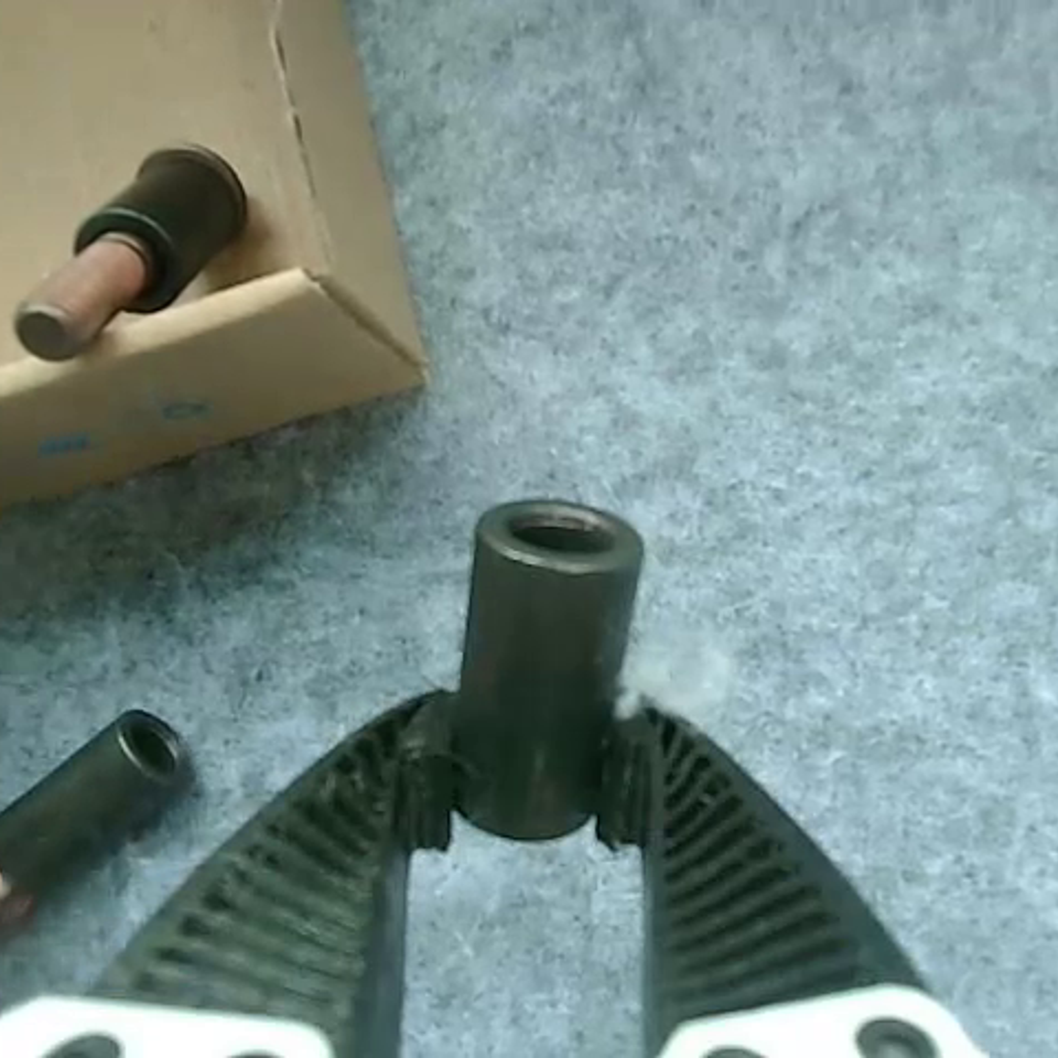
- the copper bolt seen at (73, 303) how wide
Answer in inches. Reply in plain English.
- Approximately 0.4 inches.
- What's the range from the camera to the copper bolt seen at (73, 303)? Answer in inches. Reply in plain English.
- Depth: 5.6 inches.
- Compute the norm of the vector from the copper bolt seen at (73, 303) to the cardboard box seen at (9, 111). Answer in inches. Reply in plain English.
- About 4.3 inches.
